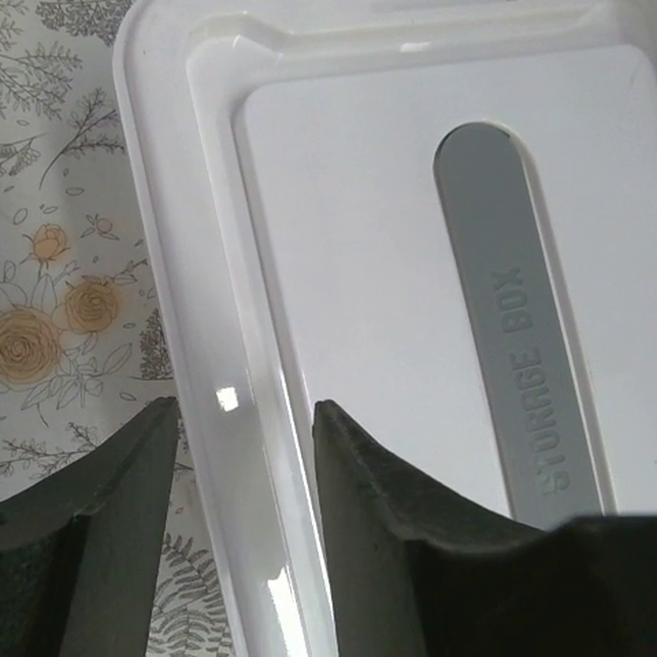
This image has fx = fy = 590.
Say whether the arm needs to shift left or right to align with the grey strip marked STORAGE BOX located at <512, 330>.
From what I can see, right.
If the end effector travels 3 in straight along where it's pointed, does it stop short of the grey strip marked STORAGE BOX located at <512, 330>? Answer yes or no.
no
